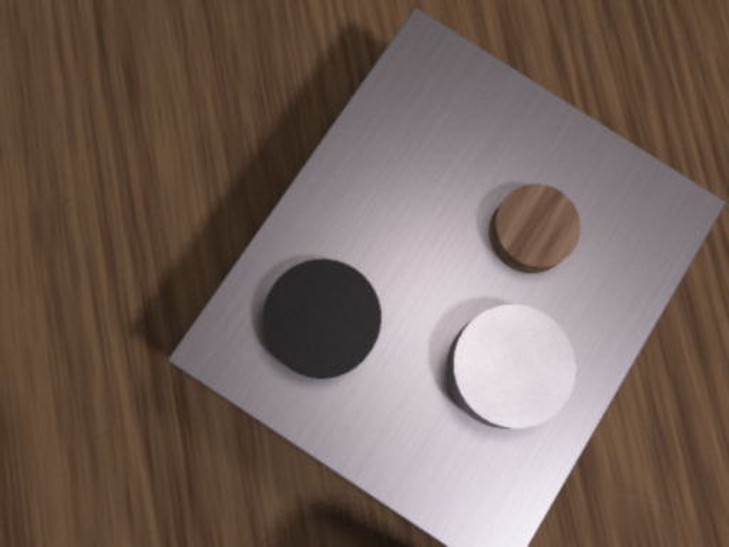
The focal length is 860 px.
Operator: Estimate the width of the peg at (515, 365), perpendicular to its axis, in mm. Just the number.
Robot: 51
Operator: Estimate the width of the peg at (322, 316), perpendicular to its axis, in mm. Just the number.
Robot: 50
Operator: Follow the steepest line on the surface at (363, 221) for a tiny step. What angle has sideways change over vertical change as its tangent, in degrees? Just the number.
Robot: 90
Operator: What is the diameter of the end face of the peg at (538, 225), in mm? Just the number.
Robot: 37
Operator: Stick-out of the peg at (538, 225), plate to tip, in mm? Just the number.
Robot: 15
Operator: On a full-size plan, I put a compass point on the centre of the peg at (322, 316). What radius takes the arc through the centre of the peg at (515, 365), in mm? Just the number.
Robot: 82
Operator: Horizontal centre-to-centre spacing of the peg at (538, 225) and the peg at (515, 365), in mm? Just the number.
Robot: 63
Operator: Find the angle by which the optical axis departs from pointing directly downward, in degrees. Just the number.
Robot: 11
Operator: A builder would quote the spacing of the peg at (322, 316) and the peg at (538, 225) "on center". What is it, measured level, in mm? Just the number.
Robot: 102
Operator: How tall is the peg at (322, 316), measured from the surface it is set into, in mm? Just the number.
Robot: 15
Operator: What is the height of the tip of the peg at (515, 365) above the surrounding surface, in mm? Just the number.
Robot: 21
